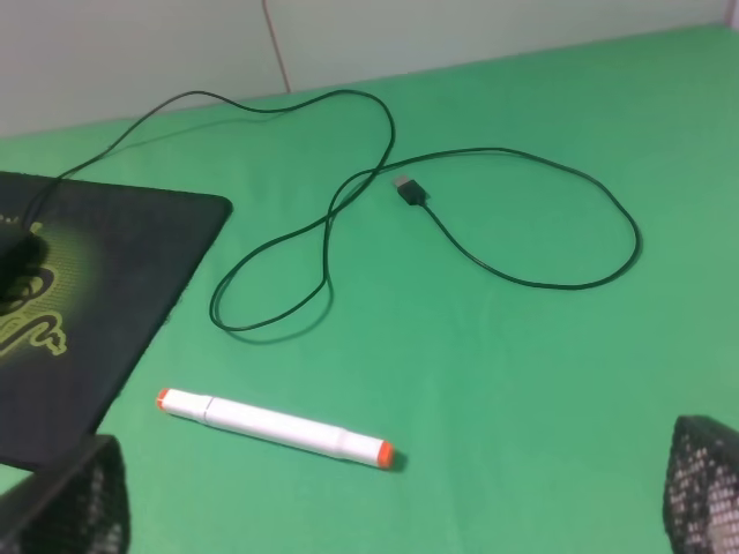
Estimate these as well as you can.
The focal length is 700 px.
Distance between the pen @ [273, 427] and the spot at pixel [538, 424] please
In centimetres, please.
15.4
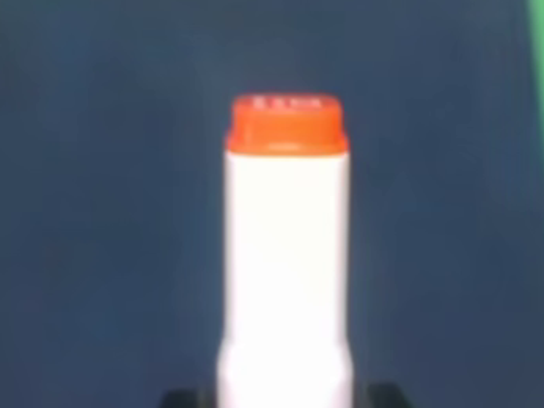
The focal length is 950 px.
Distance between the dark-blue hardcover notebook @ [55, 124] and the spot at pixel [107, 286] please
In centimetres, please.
4.3
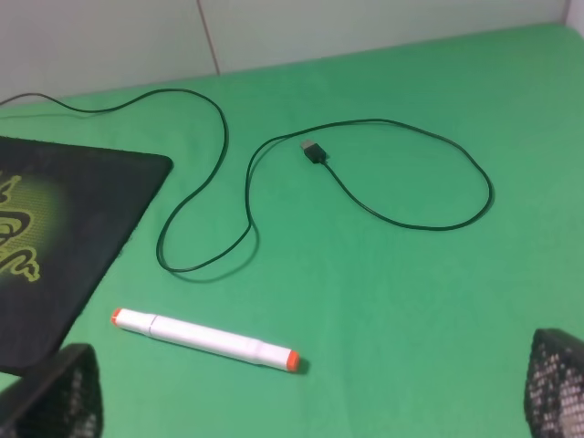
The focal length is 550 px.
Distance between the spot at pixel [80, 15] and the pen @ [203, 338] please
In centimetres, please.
42.8
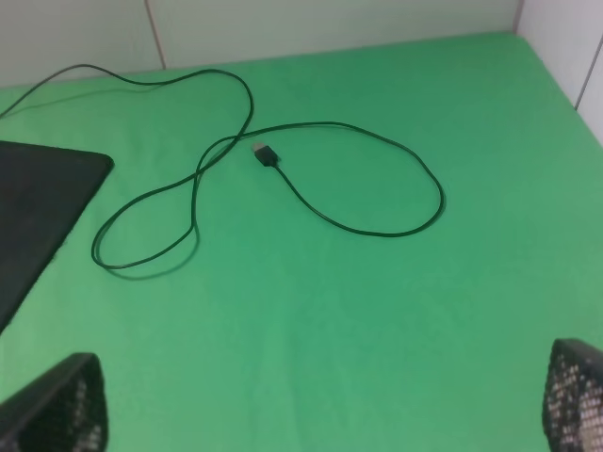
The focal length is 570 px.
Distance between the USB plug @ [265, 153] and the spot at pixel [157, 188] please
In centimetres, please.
10.8
